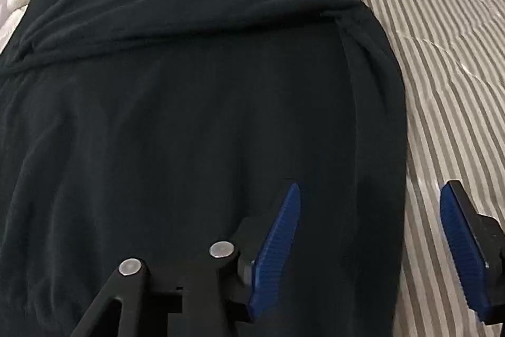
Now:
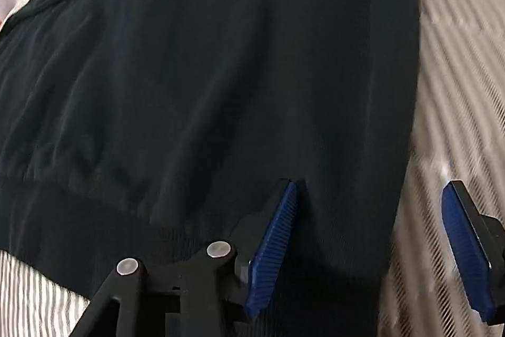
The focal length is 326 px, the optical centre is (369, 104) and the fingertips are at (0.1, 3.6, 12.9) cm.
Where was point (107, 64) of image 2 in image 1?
[84, 197]
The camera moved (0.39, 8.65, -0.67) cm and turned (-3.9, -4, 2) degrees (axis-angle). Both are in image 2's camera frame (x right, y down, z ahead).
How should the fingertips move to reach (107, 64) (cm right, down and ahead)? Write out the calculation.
In image 1: (84, 197)
Lens distortion: too large to triangulate
Depth by eye ≈ 17.2 cm
Right of the camera ≈ -18.3 cm
Down from the camera ≈ -2.8 cm
From the fingertips = (right, down, depth) - fingertips = (-18.3, -2.8, 17.2) - (0.1, 3.6, 12.9) = (-18.4, -6.4, 4.3) cm
Is that point where the fingertips would close? no
